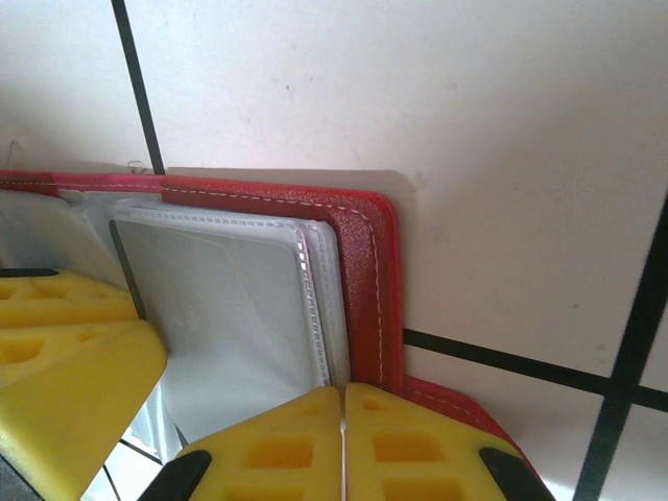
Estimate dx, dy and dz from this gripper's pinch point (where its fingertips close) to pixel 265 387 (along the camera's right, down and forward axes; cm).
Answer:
(-1.9, -0.1, 1.0)

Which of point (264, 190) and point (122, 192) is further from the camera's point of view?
point (122, 192)

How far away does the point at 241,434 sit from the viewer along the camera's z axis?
69 mm

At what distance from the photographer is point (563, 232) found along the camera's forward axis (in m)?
0.062

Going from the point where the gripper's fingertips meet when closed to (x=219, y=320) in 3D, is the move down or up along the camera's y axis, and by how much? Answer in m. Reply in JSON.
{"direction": "up", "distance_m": 0.018}

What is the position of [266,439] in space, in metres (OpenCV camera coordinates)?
(-0.011, 0.031, 0.070)

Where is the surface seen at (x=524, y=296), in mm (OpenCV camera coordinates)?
(32, 7, 69)

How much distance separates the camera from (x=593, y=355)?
6.8cm

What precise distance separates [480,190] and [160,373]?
0.306 feet

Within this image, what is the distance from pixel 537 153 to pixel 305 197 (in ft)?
0.132

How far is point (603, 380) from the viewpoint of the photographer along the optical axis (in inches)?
2.69

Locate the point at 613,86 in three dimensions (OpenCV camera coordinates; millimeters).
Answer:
(35, -21, 52)

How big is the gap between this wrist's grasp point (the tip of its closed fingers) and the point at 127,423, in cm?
5.4

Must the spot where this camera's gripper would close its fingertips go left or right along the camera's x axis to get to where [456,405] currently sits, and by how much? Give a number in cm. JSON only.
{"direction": "right", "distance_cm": 2.3}

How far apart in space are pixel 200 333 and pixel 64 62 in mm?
74

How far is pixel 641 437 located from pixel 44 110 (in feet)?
0.504

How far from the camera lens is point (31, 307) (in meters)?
0.104

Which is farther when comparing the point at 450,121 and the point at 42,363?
the point at 42,363

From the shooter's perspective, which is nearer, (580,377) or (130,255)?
(580,377)

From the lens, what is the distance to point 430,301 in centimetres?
7.8

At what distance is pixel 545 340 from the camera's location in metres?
0.070

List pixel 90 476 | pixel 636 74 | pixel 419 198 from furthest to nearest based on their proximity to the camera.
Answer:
pixel 90 476
pixel 419 198
pixel 636 74

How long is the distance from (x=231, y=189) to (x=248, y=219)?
10 millimetres

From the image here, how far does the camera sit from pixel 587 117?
0.178ft

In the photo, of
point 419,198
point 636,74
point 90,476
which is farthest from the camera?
point 90,476

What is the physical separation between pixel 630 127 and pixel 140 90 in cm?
9.2

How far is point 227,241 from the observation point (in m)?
0.087
